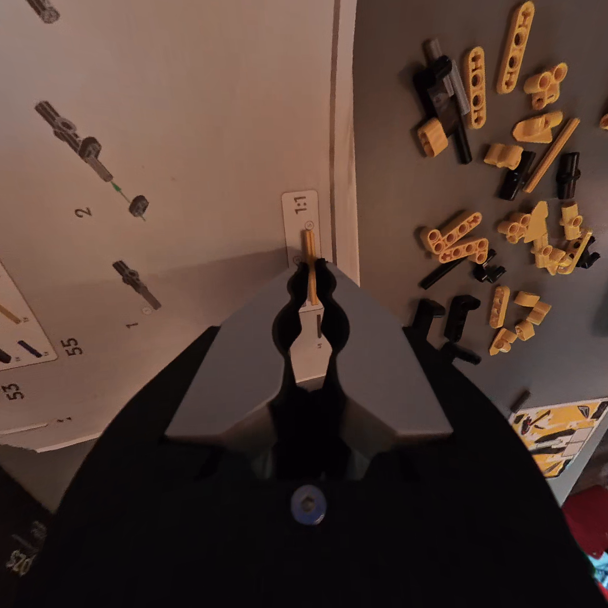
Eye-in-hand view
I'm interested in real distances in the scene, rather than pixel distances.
Between the point at (47,313) and the point at (247,259), the distance is 9.0 cm.
The point at (47,313) has a depth from the camera of 13.3 cm.
The camera is separated from the point at (383,128) by 13.2 cm.
Along the camera's viewing axis, the point at (369,235) is 15.3 cm out.
From the point at (460,197) to the point at (383,128) it is 5.8 cm.
The vector from the point at (404,223) to the point at (369,235) has a length of 2.1 cm.
The distance from the camera to the point at (404,223) is 15.5 cm.
